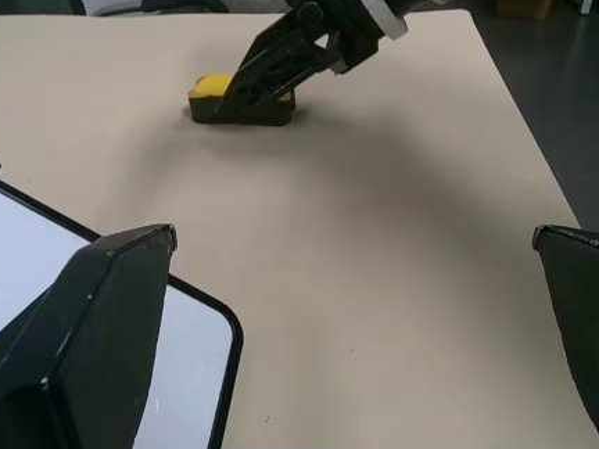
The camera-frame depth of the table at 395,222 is 27.6 centimetres.
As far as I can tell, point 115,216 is 29.1 centimetres from the camera.
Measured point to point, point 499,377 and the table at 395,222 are 9.8 centimetres apart.
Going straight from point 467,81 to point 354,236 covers 18.9 centimetres.
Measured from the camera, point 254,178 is 31.3 centimetres away.
